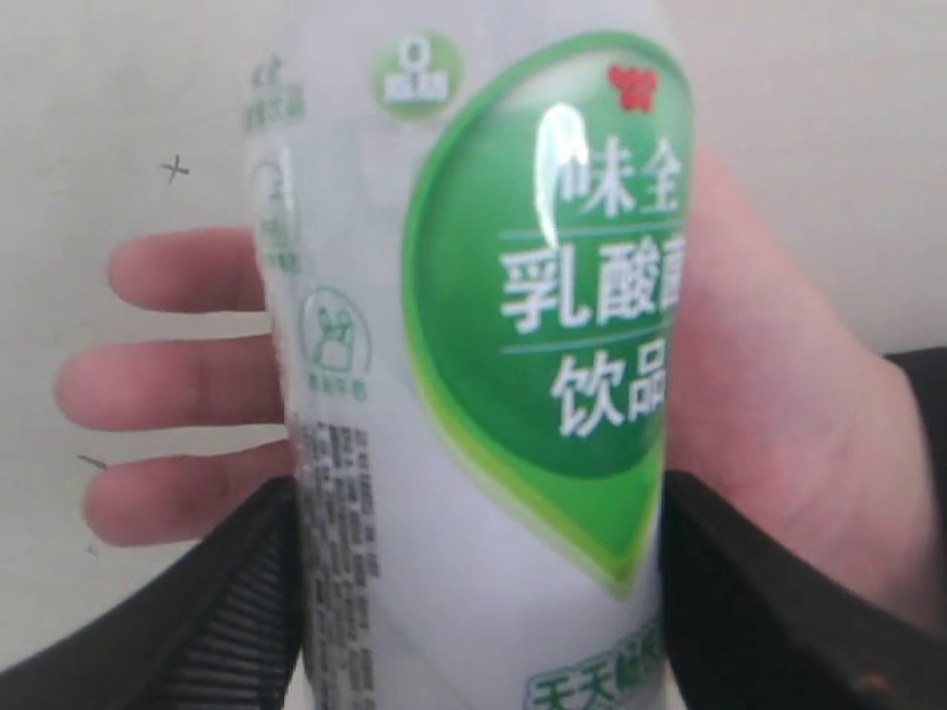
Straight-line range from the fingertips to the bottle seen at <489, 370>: 1.8 in.
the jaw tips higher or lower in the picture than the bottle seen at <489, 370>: Lower.
